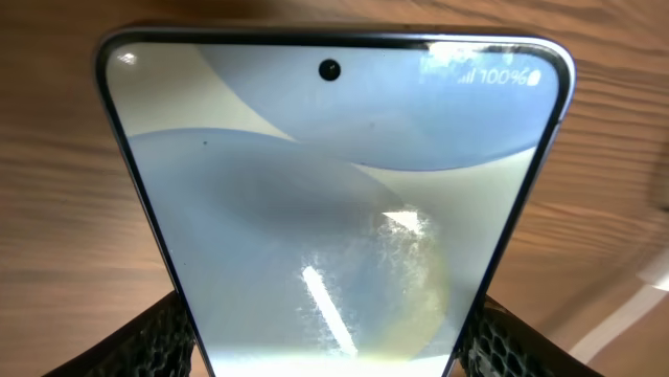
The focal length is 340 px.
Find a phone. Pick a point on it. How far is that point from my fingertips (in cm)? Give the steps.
Where the fingertips would meet: at (331, 309), depth ~ 9.5 cm
Phone: at (336, 148), depth ~ 6.1 cm
Forward = object depth - fingertip depth = 6.1 - 9.5 = -3.4 cm
Right of the fingertips ~ 0.1 cm
Down from the fingertips ~ -4.1 cm
Straight-line distance = sqrt(forward**2 + right**2 + down**2) = sqrt((-3.4)**2 + 0.1**2 + (-4.1)**2) = 5.3 cm
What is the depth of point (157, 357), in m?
0.073
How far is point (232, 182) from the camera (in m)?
0.065
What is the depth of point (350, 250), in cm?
7.4
